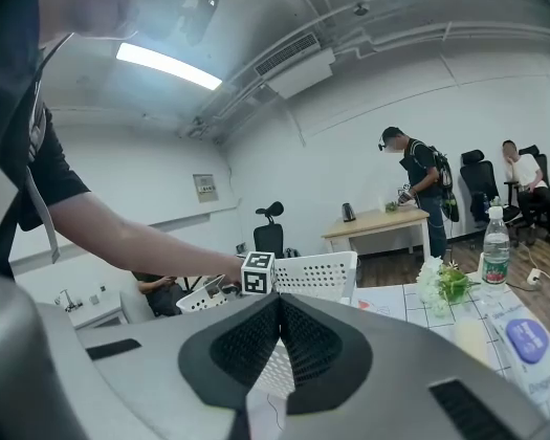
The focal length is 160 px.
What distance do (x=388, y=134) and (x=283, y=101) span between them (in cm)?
203.3

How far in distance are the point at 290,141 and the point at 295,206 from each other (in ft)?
3.81

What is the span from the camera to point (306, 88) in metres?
2.24

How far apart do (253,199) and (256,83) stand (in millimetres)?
2154

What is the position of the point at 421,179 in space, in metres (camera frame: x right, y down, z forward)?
(1.422, -0.395, 1.171)

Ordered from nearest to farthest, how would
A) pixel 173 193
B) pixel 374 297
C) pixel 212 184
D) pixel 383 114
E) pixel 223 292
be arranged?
pixel 223 292, pixel 374 297, pixel 383 114, pixel 173 193, pixel 212 184

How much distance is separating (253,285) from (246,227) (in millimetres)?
3290

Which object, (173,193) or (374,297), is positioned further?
(173,193)

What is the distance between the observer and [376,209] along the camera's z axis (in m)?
2.02

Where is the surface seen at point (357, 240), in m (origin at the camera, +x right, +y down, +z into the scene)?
(1.315, 0.327, 2.326)

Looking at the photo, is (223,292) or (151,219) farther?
(151,219)

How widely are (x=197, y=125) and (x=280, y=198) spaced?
6.439 feet

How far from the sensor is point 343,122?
6.868ft

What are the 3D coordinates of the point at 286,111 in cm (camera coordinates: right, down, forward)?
(19.3, -193.1, 249.0)

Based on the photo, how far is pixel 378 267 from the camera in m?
1.92

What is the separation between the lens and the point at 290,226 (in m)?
2.94

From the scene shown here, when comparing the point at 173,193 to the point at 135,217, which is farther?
the point at 173,193

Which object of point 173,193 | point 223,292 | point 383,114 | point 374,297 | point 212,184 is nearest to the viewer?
point 223,292

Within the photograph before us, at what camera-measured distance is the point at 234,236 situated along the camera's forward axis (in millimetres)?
3425

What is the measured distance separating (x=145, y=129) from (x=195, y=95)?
42.22 inches

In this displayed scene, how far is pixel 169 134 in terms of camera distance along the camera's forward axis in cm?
249.6

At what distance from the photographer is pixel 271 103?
8.599ft

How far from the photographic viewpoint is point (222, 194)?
333.5cm
